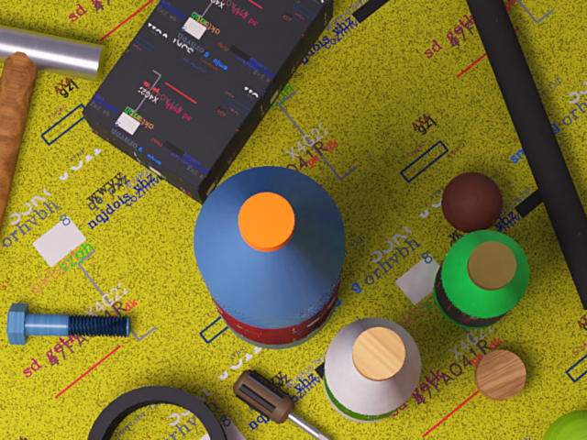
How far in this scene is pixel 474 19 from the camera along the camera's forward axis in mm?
1318

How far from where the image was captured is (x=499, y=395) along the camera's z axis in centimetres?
127.2

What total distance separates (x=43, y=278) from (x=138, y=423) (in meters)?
0.123

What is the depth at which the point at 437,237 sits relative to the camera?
1.310m

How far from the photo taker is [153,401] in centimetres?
125.6

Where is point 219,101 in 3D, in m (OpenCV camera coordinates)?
(-0.050, -0.080, 1.255)

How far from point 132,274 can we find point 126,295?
0.61 inches

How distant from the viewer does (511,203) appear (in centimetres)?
131.4

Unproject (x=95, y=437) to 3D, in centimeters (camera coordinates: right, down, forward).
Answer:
(-13.2, 14.5, 124.3)

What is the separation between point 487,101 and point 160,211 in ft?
0.805

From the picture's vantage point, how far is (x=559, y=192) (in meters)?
1.289

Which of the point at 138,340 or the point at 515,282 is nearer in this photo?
the point at 515,282

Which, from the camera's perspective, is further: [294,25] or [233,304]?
[294,25]

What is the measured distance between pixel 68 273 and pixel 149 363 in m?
0.086

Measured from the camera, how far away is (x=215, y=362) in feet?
4.259

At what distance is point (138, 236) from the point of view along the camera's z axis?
131.2cm

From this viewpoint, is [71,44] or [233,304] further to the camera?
[71,44]

